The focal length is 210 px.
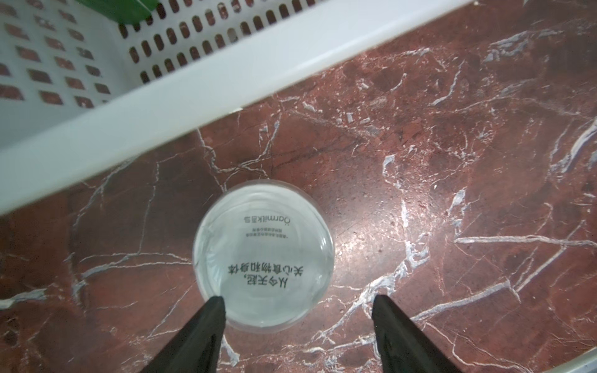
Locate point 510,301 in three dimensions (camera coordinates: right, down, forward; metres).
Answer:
(0.180, 0.092, 0.176)

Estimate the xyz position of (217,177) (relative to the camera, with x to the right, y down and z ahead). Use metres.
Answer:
(-0.061, -0.006, 0.159)

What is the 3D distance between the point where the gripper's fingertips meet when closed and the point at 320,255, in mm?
24

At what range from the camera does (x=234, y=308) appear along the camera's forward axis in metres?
0.109

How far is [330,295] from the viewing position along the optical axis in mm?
171

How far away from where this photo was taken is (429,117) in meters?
0.158

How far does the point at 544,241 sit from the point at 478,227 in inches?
2.31

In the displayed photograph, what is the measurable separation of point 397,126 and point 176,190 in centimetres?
17.4

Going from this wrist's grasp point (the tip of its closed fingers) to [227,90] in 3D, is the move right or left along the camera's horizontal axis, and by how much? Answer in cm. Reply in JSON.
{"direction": "left", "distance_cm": 1.8}

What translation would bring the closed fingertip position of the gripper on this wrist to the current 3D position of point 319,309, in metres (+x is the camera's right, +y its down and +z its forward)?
(0.018, 0.045, 0.077)

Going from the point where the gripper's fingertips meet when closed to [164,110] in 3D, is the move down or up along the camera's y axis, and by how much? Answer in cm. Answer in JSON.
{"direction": "up", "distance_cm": 6.8}

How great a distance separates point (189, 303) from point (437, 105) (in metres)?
0.242

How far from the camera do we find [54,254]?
162 millimetres

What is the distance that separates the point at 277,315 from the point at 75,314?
7.08 inches

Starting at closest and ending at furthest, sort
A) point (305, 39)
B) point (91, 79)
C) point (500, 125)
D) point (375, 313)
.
point (305, 39)
point (375, 313)
point (91, 79)
point (500, 125)

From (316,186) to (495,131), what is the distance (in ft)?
0.471

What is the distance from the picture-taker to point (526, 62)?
15.6 centimetres

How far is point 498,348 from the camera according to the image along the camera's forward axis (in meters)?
0.180

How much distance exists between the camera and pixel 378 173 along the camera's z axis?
16.2 centimetres

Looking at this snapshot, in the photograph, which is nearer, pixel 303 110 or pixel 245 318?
pixel 245 318

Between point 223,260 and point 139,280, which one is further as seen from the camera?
point 139,280

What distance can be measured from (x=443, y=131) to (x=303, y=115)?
0.108m

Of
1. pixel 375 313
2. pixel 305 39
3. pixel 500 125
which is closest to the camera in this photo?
pixel 305 39

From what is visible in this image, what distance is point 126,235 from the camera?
0.162 meters

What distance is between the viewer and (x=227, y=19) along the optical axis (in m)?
0.142

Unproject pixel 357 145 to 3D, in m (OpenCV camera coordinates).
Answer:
(0.045, -0.028, 0.159)
